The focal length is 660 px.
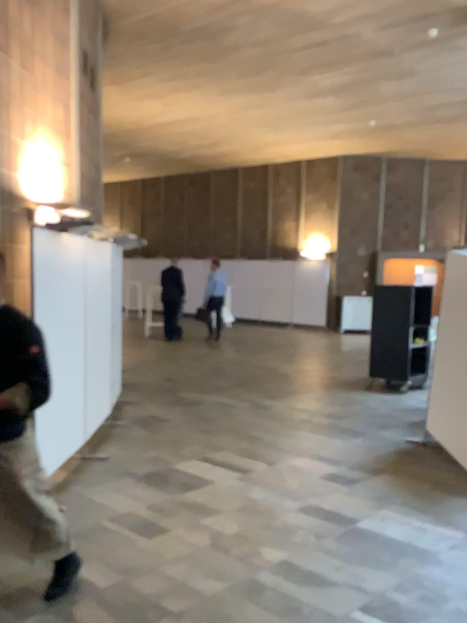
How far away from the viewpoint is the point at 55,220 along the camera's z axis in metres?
4.85

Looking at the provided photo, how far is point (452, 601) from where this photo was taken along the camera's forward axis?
11.0 ft

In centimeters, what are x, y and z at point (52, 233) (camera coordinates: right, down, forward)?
(-135, -58, 501)

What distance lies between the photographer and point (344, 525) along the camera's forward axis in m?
4.32

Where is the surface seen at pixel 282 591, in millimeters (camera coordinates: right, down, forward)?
(257, 1474, 3431)

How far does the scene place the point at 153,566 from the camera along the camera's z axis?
3.68 metres

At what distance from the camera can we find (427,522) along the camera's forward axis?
4375 mm

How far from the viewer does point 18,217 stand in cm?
477

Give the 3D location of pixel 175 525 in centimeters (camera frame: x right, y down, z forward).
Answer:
(-38, 139, 426)

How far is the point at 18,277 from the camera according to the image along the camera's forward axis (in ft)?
15.8

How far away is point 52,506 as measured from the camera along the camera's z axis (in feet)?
10.9

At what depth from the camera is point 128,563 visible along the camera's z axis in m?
3.71
